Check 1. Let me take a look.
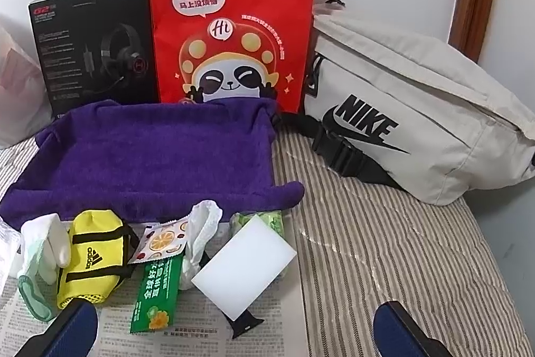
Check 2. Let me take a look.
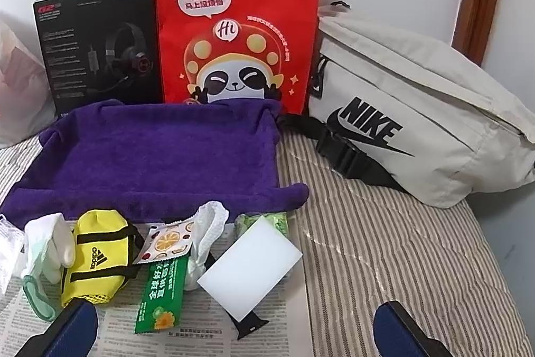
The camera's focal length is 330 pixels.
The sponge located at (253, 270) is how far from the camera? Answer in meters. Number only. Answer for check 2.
0.273
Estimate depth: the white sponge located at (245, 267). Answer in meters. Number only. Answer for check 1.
0.272
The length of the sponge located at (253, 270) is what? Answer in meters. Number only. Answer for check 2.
0.081
